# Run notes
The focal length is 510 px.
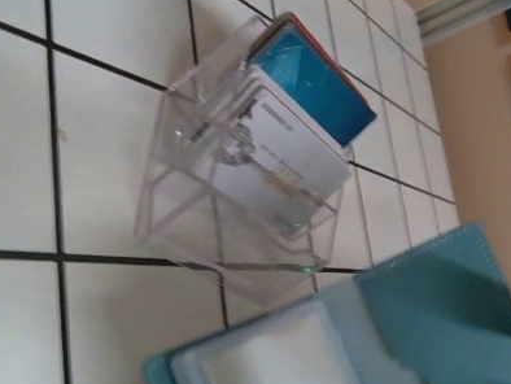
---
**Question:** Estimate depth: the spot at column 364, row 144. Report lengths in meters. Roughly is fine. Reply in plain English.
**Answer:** It's roughly 0.50 m from the lens.

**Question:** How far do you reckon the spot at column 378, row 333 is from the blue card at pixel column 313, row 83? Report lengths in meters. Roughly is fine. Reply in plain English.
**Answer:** Best guess: 0.14 m.

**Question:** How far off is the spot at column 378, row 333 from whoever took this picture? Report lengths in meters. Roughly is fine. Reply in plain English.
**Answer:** The spot at column 378, row 333 sits about 0.20 m away.

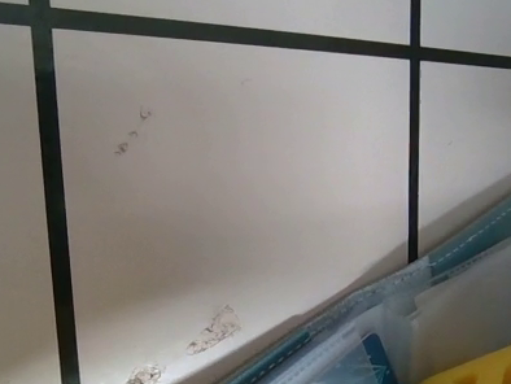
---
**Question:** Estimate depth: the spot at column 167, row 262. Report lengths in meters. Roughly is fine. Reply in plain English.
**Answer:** The camera is 0.12 m from the spot at column 167, row 262.

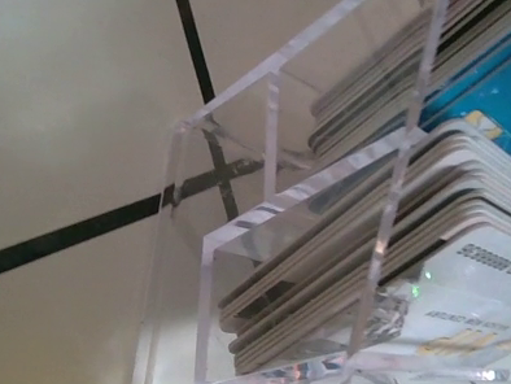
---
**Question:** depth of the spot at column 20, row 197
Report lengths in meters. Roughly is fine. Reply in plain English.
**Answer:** Roughly 0.09 m from the viewpoint.

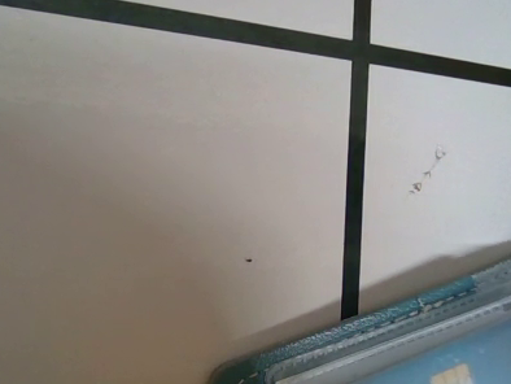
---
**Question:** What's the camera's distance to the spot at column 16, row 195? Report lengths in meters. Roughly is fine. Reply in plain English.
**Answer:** Depth: 0.08 m.

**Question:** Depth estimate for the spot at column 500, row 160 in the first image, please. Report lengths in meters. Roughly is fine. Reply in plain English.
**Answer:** About 0.73 m.

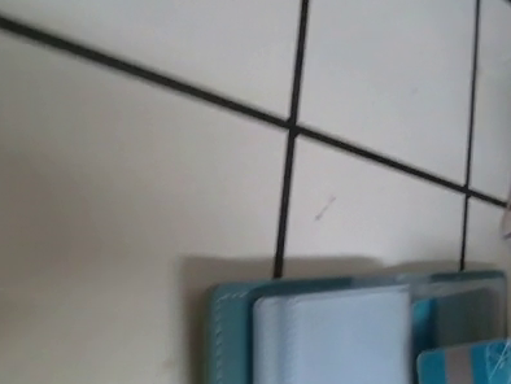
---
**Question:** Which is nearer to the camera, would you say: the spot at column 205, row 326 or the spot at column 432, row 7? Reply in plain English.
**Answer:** Pretty sure it's the spot at column 205, row 326.

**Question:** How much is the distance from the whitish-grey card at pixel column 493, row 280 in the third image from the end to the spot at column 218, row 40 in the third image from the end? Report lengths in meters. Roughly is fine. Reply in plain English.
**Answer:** My estimate is 0.08 m.

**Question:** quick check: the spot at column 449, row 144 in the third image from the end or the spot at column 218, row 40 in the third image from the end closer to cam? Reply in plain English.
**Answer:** Pretty sure it's the spot at column 449, row 144 in the third image from the end.

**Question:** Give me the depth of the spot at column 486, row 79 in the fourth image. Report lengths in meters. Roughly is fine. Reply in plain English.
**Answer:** Roughly 0.11 m.

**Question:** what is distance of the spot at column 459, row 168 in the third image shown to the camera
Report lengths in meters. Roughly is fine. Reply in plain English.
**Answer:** Approximately 0.07 m.

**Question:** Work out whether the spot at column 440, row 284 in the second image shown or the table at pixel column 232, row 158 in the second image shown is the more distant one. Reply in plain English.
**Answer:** Farther: the spot at column 440, row 284 in the second image shown

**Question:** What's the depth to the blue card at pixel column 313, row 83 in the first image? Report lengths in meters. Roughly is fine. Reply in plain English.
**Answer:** That's 0.28 m.

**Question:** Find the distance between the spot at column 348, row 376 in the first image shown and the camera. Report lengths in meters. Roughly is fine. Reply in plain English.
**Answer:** 0.20 m or so.

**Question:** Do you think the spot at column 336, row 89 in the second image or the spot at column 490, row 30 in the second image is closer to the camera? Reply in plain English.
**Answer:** The spot at column 336, row 89 in the second image, I think.

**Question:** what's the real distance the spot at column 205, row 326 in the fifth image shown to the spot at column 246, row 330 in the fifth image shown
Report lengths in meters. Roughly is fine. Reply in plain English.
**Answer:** About 0.01 m.

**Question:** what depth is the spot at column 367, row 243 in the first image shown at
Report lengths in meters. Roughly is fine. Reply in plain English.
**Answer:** 0.45 m from the camera.

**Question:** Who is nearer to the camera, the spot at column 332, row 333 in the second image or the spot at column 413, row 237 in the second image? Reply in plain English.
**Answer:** I'd say the spot at column 332, row 333 in the second image.

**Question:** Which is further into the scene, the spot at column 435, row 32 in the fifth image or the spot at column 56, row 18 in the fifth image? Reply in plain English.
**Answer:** The spot at column 435, row 32 in the fifth image is deeper.

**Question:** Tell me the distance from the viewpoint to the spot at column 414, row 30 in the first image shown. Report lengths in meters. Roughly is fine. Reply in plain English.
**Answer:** 0.76 m, roughly.

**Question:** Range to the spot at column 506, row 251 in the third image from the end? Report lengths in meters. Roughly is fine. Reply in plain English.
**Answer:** Looks like 0.08 m.

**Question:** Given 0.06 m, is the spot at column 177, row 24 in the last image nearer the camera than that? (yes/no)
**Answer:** No

